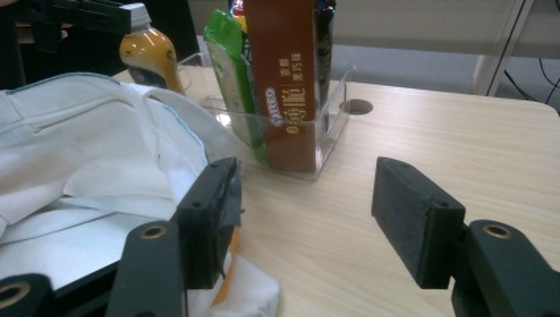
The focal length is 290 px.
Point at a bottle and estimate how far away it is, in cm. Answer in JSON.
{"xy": [147, 50], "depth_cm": 32.3}
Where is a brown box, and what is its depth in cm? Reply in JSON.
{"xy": [280, 20], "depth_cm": 22.2}
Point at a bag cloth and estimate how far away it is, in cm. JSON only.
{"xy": [111, 143], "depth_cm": 30.6}
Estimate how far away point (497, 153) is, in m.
0.32
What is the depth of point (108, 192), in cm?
30.8
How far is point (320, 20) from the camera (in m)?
0.27
